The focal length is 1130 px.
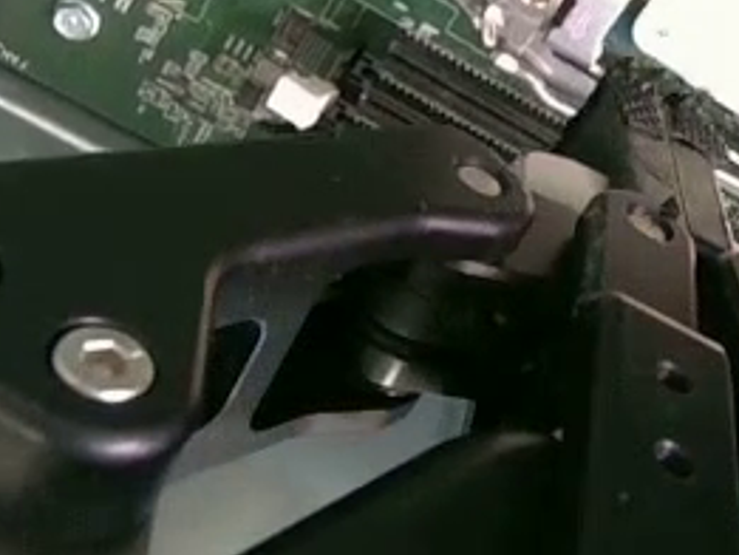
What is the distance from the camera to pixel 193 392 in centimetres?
7.5

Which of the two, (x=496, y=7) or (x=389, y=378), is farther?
(x=496, y=7)

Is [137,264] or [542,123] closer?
[137,264]

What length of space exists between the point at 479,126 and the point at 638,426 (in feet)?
0.400

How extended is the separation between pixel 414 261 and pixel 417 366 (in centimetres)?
1.1

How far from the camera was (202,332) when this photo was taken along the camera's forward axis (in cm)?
8.0

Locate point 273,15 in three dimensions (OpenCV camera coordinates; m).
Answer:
(-0.016, -0.046, 0.199)

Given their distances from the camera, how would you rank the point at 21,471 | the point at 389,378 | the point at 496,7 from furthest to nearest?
the point at 496,7
the point at 389,378
the point at 21,471

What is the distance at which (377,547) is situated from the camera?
0.074 meters

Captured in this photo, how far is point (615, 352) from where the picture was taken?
90mm

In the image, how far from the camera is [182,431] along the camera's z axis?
2.88 inches

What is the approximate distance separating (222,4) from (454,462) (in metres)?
0.135

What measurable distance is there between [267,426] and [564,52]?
0.345 ft

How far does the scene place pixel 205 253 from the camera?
0.086 meters

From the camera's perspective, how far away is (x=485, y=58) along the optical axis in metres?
0.195

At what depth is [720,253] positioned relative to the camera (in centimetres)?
12.3

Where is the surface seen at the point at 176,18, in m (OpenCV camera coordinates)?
(-0.033, -0.046, 0.203)

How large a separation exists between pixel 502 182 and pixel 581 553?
51 mm

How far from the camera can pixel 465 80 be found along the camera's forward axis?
0.641 feet

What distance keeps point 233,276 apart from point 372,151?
0.081 ft

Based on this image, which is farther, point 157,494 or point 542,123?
point 542,123

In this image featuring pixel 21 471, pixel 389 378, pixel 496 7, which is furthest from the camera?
pixel 496 7

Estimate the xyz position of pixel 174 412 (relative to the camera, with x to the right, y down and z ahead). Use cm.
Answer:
(-1.2, 0.8, 7.3)
